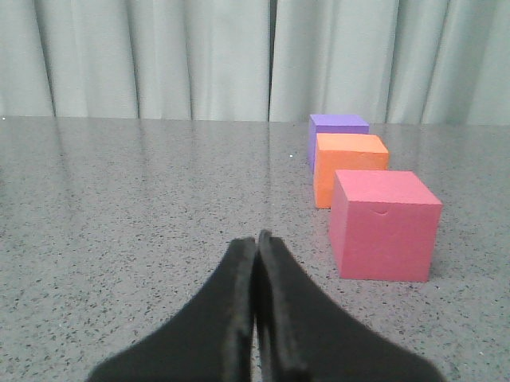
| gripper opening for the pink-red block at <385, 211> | 7.9 cm |
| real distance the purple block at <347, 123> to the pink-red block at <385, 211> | 22.2 cm |
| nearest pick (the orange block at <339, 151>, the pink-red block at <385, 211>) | The pink-red block |
